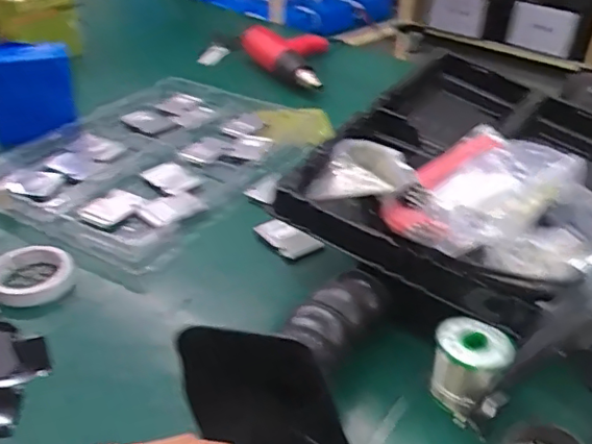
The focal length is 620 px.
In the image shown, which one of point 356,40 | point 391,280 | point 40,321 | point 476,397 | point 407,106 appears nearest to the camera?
point 476,397

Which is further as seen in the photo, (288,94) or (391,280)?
(288,94)

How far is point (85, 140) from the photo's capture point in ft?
3.33

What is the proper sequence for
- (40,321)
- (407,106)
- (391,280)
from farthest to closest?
(407,106)
(40,321)
(391,280)

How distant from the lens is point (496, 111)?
981 millimetres

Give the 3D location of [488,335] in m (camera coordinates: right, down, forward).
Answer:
(0.185, 0.109, 0.592)

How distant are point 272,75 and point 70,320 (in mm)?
818

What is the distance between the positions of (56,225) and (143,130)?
1.002ft

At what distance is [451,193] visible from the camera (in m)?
0.64

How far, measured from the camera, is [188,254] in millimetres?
806

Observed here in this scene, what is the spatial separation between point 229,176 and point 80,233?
0.24 metres

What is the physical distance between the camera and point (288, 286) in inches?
29.61

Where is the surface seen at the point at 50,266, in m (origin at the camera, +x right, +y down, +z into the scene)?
(-0.309, 0.056, 0.779)

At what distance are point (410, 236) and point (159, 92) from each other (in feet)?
2.34

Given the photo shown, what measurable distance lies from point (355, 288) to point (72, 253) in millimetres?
392

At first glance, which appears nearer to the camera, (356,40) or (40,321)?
(40,321)

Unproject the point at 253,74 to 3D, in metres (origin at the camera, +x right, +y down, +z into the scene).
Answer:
(-0.093, -0.327, 1.367)

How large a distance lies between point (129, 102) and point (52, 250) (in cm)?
40.4

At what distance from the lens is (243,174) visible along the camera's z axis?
0.95 m

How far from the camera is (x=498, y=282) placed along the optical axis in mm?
584

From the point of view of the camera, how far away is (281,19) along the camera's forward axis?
1.69m

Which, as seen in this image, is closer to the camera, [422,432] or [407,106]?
[422,432]

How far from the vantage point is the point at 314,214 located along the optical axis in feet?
2.22
